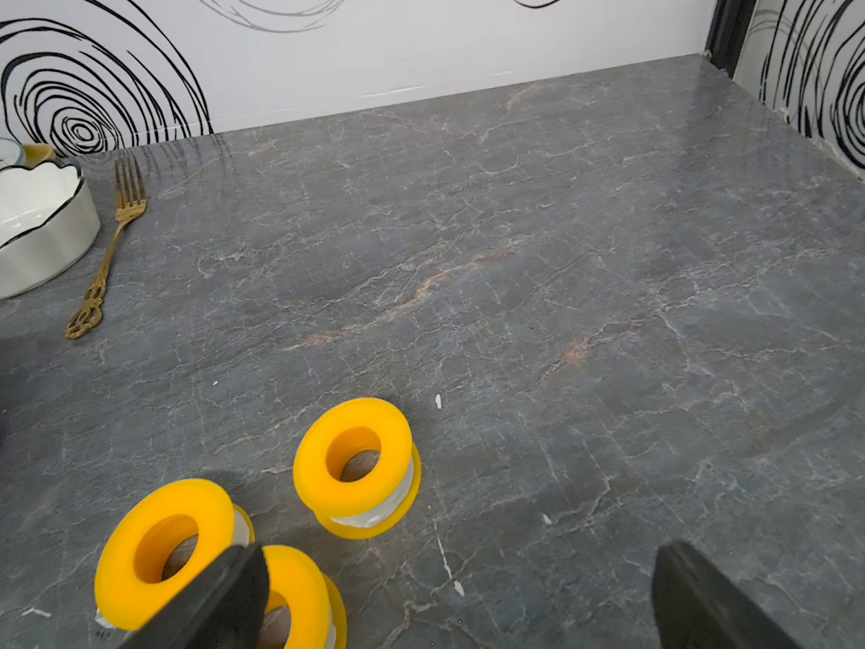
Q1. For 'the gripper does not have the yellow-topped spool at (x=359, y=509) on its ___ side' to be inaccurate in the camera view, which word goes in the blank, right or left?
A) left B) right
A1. A

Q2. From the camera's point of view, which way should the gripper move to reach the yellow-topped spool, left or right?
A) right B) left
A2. B

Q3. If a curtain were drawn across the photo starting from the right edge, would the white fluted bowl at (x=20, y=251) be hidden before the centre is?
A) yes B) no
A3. B

